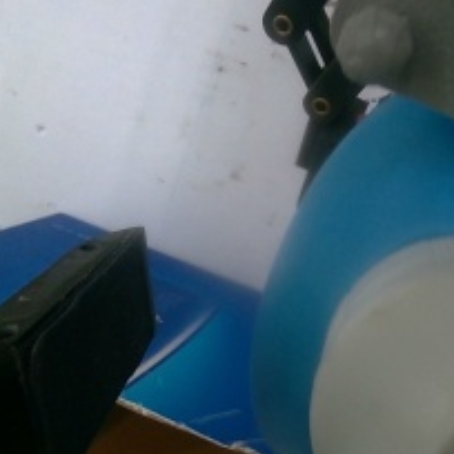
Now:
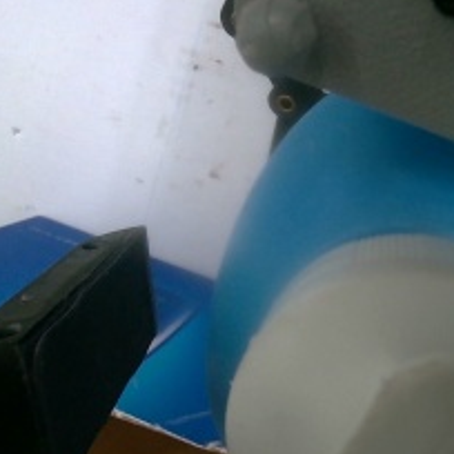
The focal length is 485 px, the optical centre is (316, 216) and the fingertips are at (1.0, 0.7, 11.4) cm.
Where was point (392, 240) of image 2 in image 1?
out of view
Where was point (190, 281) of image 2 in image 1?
[209, 281]
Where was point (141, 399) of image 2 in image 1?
[165, 397]
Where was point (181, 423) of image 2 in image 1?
[207, 422]
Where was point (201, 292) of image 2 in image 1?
[222, 292]
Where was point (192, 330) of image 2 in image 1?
[214, 329]
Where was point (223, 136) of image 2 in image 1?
[246, 138]
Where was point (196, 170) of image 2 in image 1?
[218, 171]
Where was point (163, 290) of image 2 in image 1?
[184, 290]
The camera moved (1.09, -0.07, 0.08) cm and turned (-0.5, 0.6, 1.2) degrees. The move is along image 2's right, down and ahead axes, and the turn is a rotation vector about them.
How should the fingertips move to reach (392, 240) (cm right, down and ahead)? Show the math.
Same point in image 1: out of view, so can't triangulate
Depth by eye ≈ 6.5 cm
Right of the camera = (x − centre x) × depth / focal length = (392 − 316) × 6.5 / 485 = 1.0 cm
Down from the camera = (y − centre y) × depth / focal length = (240 − 216) × 6.5 / 485 = 0.3 cm
Offset = (right, down, depth) − fingertips = (1.0, 0.3, 6.5) − (1.0, 0.7, 11.4) = (0.0, -0.4, -4.9) cm
Between the fingers? no
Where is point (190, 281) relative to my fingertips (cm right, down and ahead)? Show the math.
Same point in image 1: (209, 281)
Lens distortion: small
With the camera's turn undone = (209, 281) rotated by (0.5, -0.6, -1.2) degrees = (205, 279)
Shift in x = 205 − 190 = 15 px
Pixels from centre = 205 − 316 = -111 px
Depth = (focal length × move right − pixels from centre × move ahead) / shift = (485 × 1.09 − (-111) × 0.08) / 15 = (528.65 − (-8.88)) / 15 = 537.53 / 15 = 35.8 cm
Right of the camera = (x − centre x) × depth / focal length = (190 − 316) × 35.8 / 485 = -9.3 cm
Down from the camera = (y − centre y) × depth / focal length = (281 − 216) × 35.8 / 485 = 4.8 cm
Offset = (right, down, depth) − fingertips = (-9.3, 4.8, 35.8) − (1.0, 0.7, 11.4) = (-10.3, 4.1, 24.4) cm
Between the fingers? no
